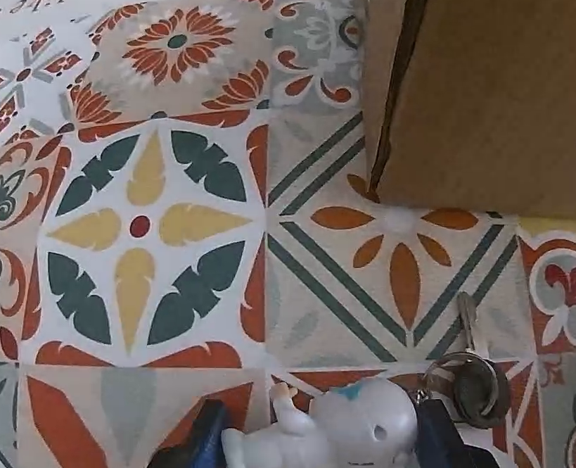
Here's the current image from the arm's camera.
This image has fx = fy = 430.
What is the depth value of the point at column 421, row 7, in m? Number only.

0.074

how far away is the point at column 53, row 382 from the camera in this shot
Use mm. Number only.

127

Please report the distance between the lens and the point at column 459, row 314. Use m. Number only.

0.131

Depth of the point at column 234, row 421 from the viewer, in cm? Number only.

12.1

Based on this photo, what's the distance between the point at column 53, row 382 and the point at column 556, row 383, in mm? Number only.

173

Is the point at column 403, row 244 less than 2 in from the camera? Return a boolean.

False

